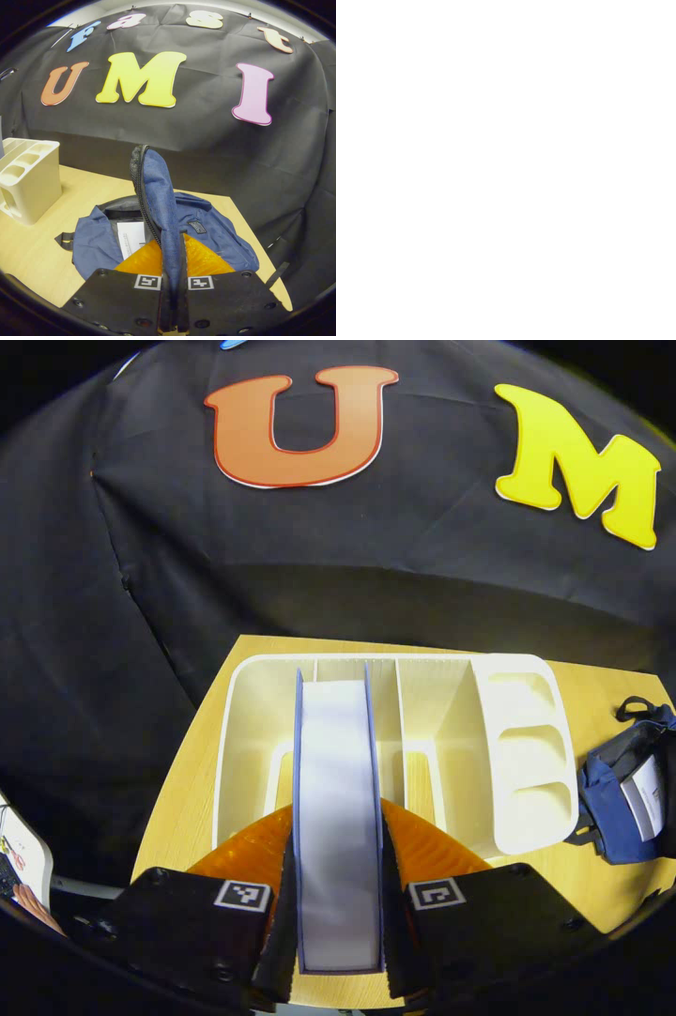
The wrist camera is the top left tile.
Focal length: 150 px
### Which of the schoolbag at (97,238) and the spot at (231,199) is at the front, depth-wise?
The schoolbag at (97,238).

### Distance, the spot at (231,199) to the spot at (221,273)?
Roughly 0.634 meters.

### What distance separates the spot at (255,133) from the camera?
Roughly 0.509 meters.

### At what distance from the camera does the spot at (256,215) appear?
Roughly 0.605 meters.

